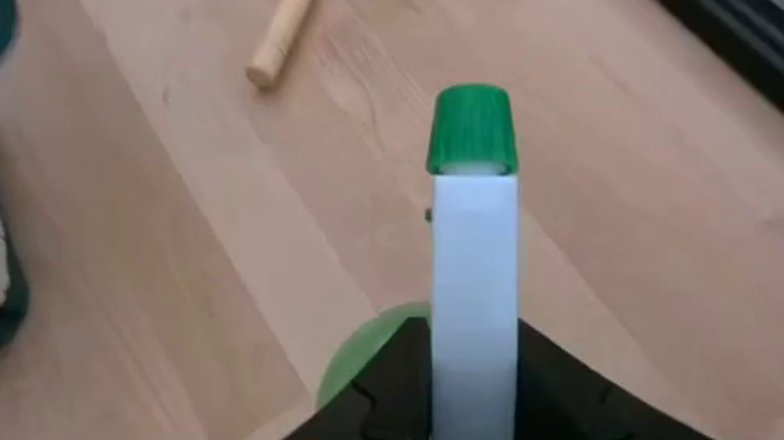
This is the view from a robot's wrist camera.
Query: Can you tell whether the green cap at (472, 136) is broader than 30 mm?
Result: no
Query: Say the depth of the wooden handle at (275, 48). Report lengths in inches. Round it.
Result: 12 in
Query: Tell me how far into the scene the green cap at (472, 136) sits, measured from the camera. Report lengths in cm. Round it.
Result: 9 cm
